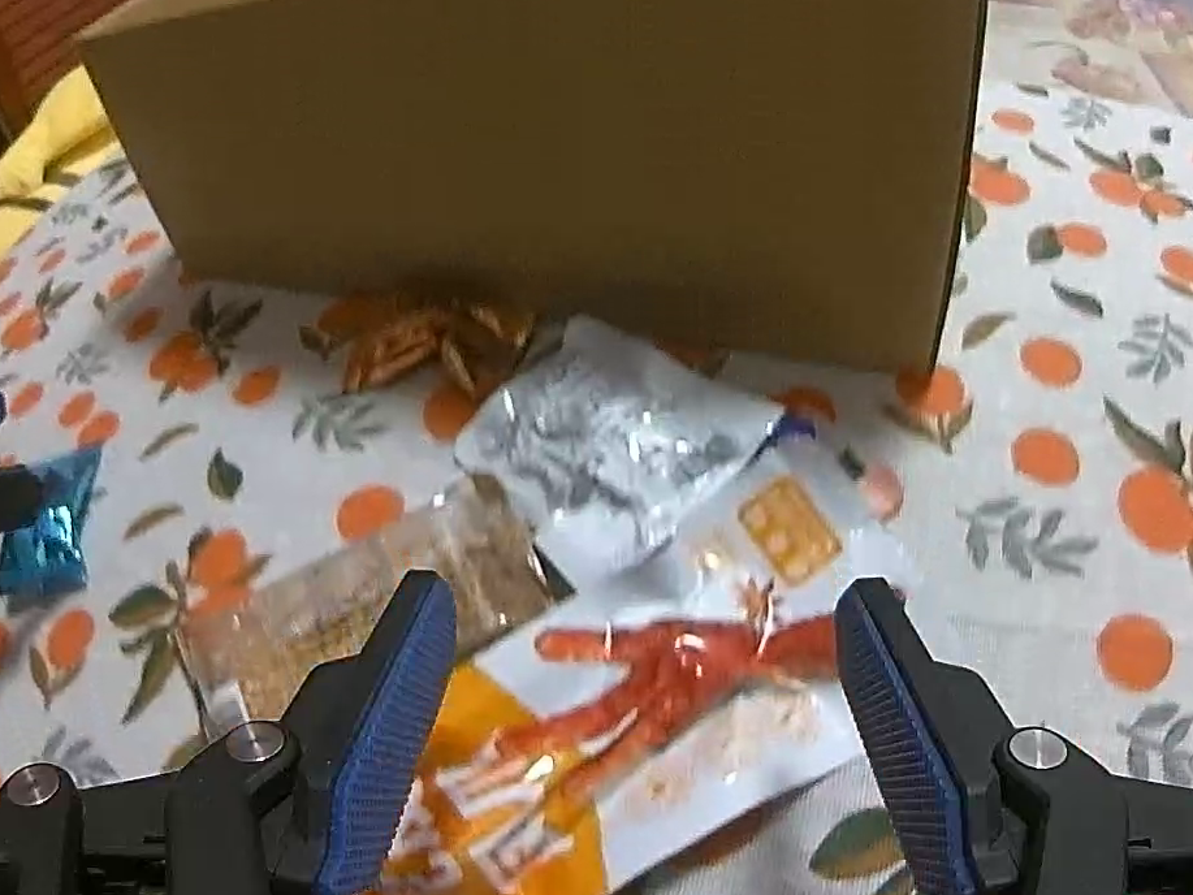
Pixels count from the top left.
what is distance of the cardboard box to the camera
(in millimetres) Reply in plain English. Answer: About 198 millimetres from the camera.
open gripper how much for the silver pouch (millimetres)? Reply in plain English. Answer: It measures about 57 millimetres.
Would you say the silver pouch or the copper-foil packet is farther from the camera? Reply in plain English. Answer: The copper-foil packet is further away.
